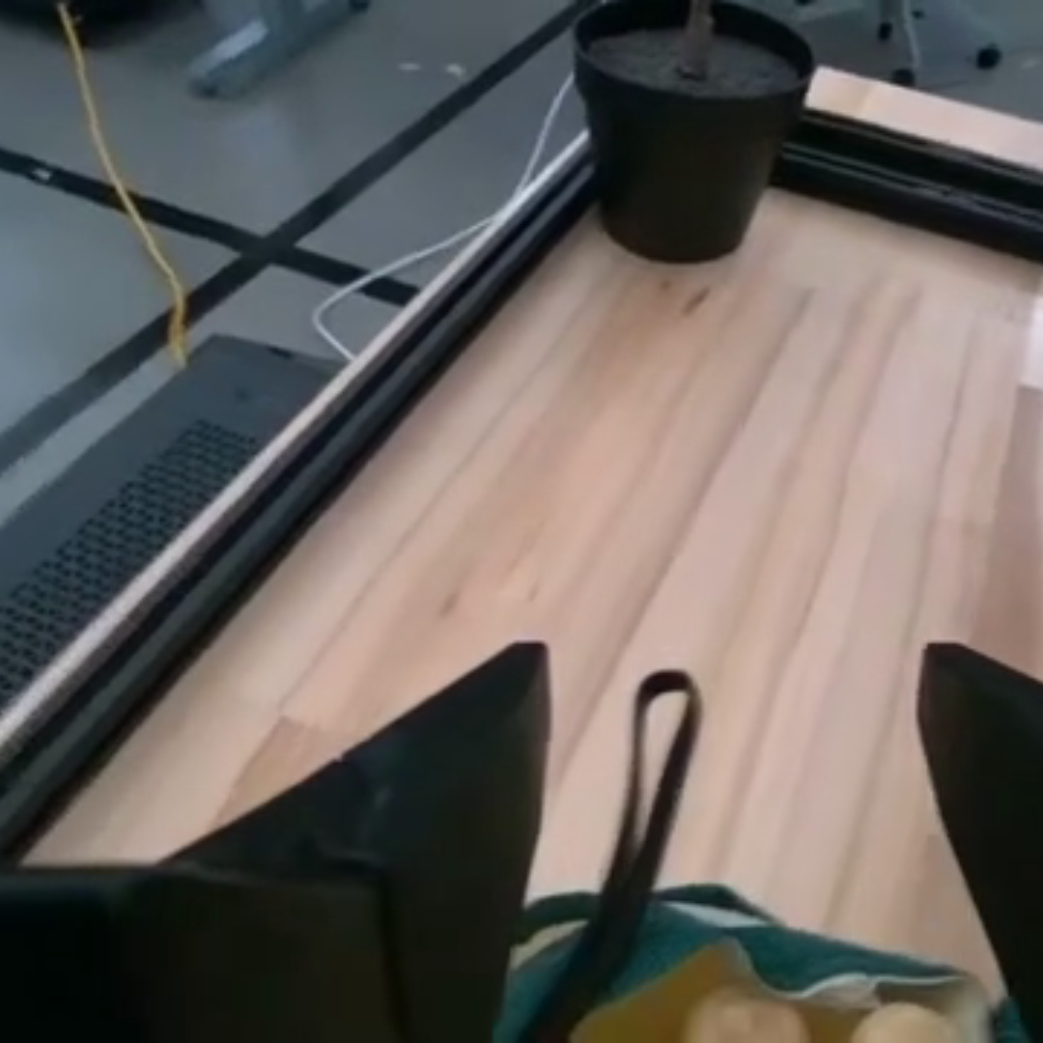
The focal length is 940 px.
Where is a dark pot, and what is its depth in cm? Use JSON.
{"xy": [690, 131], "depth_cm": 43.3}
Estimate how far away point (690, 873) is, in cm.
28.6
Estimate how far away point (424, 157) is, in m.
2.15
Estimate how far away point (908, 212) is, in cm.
54.7
